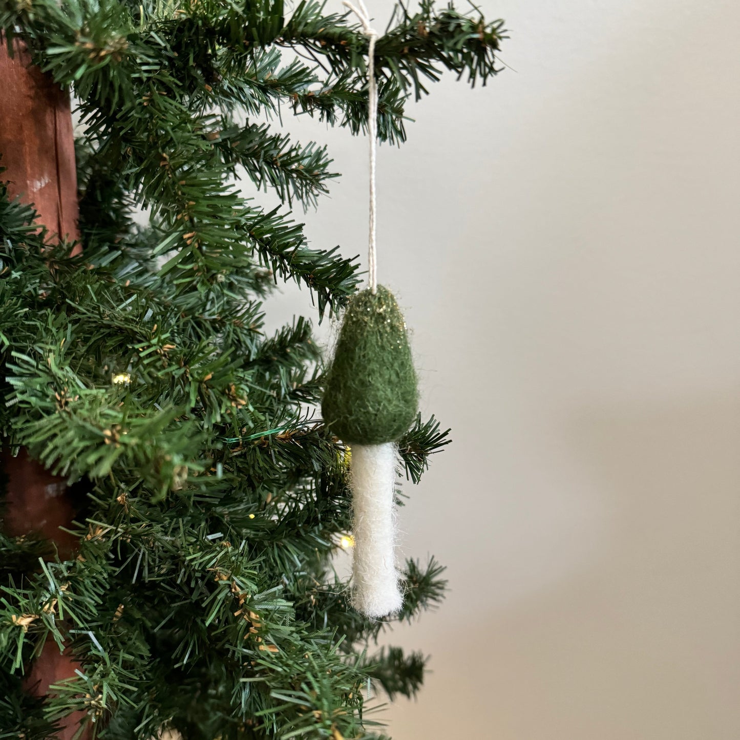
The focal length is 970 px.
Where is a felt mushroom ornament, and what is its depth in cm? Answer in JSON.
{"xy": [372, 434], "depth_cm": 30.8}
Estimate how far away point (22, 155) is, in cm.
31.5
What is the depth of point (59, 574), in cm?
30.0
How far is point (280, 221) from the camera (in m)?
0.32
